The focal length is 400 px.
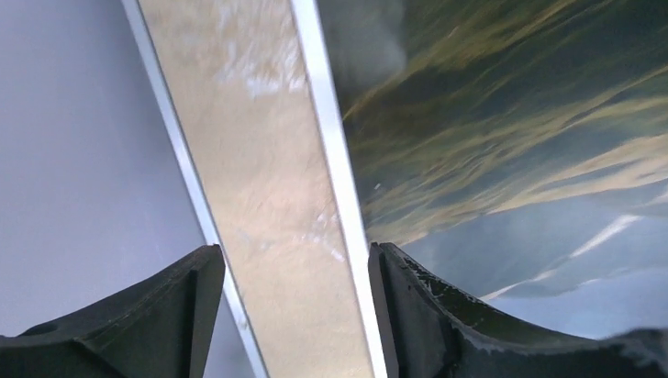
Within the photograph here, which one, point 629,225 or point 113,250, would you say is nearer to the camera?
point 629,225

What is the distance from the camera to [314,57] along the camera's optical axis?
22.3 cm

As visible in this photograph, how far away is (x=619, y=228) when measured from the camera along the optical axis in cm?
22.1

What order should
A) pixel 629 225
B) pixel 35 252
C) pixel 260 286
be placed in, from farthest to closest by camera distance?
1. pixel 260 286
2. pixel 629 225
3. pixel 35 252

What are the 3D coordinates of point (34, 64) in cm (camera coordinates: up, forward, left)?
(6.5, 19.7, 15.6)

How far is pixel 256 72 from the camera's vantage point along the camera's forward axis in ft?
0.76

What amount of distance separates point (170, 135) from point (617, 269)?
28.2 cm

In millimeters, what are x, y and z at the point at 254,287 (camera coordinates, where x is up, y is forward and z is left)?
(-69, 276, 56)

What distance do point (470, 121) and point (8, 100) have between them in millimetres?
235

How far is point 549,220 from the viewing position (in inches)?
8.91

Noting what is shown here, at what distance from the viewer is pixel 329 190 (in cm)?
24.5

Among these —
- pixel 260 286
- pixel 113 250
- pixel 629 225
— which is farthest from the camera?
pixel 260 286

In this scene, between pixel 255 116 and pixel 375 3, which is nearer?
pixel 375 3

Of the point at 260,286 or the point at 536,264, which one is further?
the point at 260,286

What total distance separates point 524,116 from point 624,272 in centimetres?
10.8

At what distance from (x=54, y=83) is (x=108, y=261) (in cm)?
10.7

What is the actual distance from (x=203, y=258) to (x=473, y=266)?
0.577 ft

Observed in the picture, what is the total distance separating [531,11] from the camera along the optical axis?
0.20 meters

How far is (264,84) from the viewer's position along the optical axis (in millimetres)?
233

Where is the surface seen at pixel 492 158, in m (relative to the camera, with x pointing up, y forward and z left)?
(0.017, 0.222, -0.088)

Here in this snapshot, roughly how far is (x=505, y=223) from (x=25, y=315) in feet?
0.82

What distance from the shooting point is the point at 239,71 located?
23.4 centimetres

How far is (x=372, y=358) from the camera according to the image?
0.27m
